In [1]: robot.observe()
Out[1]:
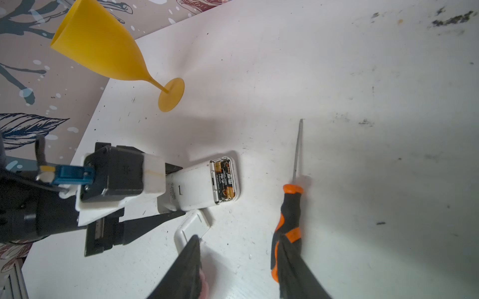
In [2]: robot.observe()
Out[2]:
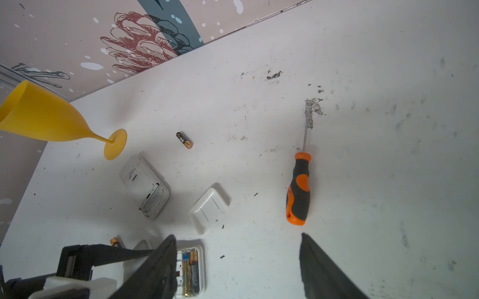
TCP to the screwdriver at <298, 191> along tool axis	8.6 centimetres
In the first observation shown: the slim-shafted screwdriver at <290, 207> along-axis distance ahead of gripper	5.7 centimetres
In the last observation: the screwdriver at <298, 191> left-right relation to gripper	right
